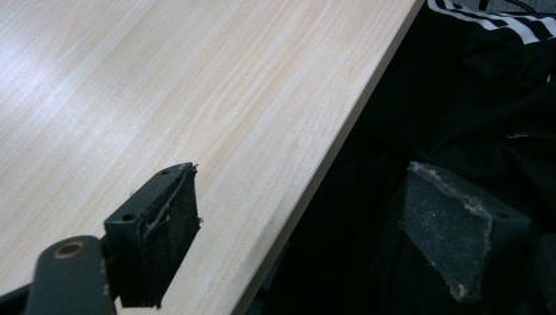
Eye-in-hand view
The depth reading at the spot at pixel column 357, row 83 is 14 cm.
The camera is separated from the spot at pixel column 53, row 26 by 26 cm.
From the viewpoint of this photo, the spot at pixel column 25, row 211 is 17 cm away.
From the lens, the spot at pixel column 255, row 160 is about 14 cm away.
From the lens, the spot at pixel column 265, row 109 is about 15 cm away.
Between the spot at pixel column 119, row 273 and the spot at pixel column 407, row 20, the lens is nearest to the spot at pixel column 119, row 273.
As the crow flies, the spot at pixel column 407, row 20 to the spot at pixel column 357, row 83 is 5 cm.
